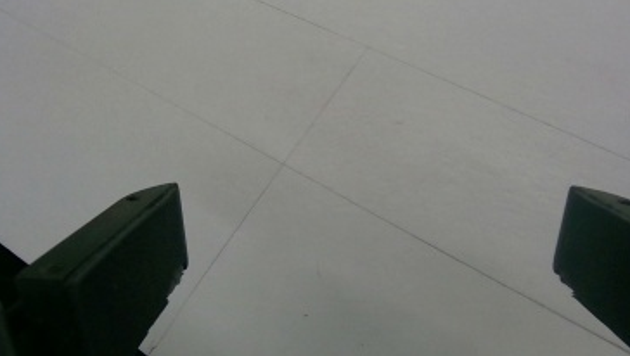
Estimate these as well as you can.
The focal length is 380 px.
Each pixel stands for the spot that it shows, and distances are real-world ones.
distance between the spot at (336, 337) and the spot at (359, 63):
15 cm
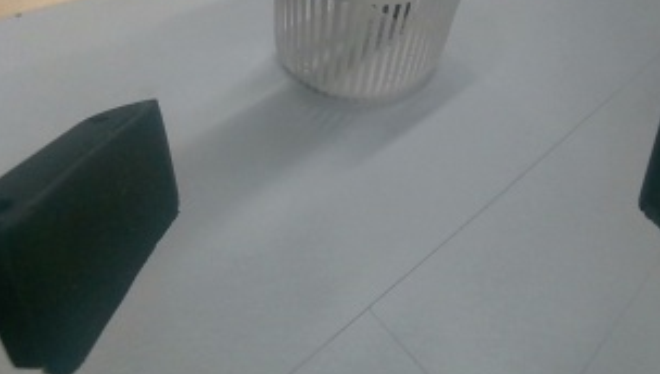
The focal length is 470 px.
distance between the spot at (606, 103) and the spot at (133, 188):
37 cm
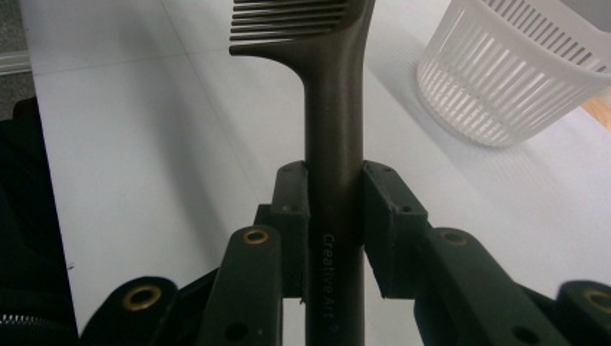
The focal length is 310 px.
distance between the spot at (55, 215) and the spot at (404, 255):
21 cm
